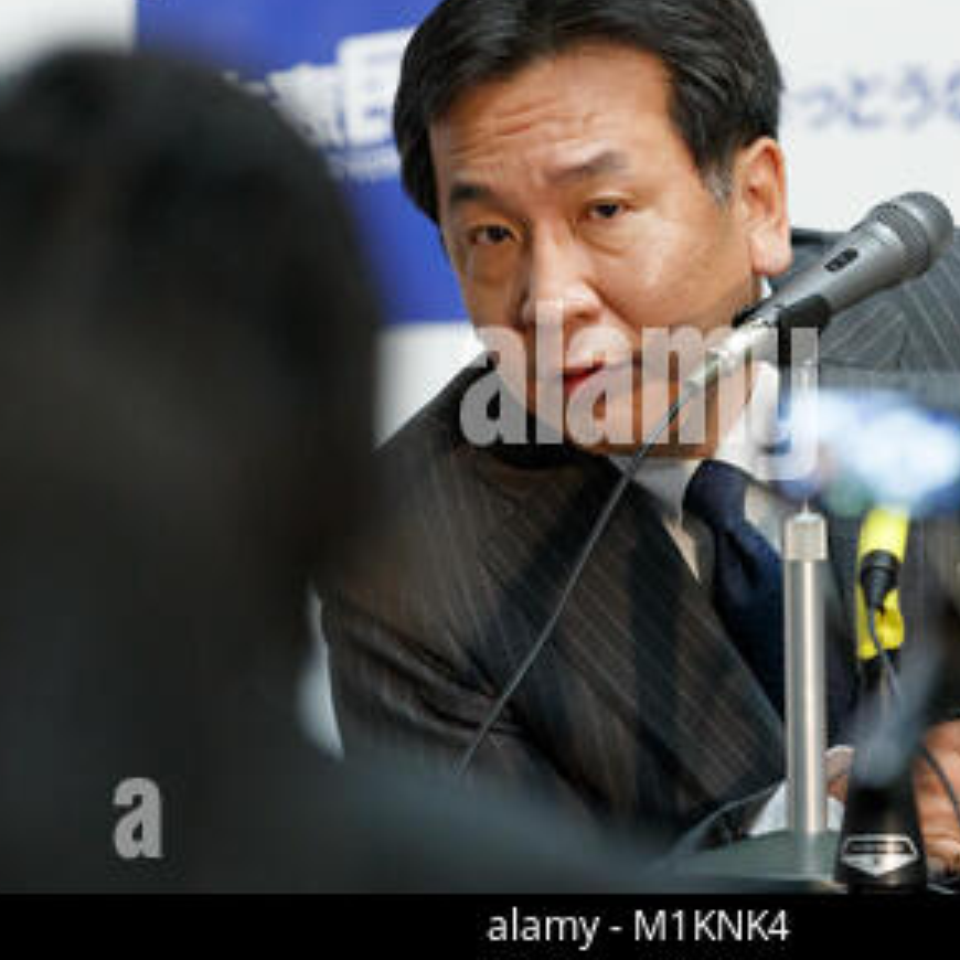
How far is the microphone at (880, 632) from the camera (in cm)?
187.5
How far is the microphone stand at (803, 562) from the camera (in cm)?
197.3
